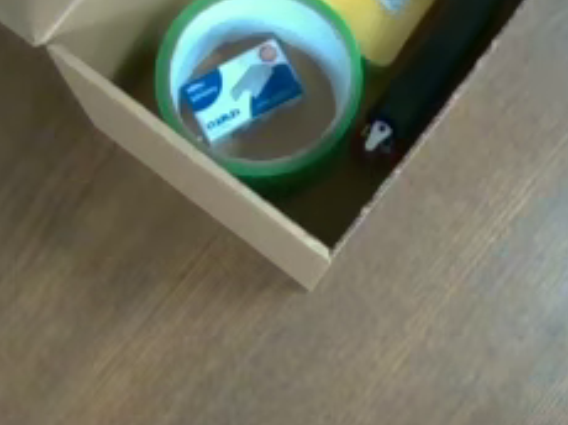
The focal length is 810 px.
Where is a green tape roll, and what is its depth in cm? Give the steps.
Pixel: (255, 6)
Edge pixels: (181, 15), (343, 137)
Size in pixels = √((343 - 181)² + (137 - 15)²) = 203 px
Physical size ≈ 8.9 cm
Distance from the camera = focal length · physical size / size in pixels = 810 · 8.9 / 203 = 35.5 cm
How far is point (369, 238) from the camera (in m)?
0.39
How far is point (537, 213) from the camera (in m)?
0.39
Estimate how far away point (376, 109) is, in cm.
37.6
